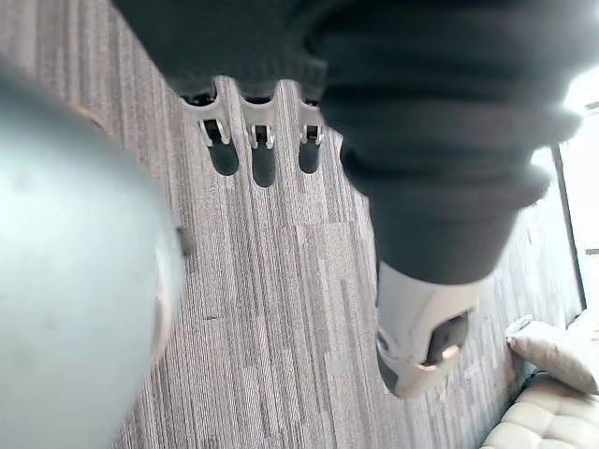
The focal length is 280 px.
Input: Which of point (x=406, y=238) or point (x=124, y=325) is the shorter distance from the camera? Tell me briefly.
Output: The closer one is point (x=406, y=238).
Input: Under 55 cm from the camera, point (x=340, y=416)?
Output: nope
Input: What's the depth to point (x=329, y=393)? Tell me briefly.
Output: Close to 76.9 cm.
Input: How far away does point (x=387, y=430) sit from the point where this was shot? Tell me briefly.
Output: About 88.8 cm from the camera.
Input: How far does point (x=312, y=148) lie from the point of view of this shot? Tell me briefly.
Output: 17.1 cm.
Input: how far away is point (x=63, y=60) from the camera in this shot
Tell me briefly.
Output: Close to 47.3 cm.
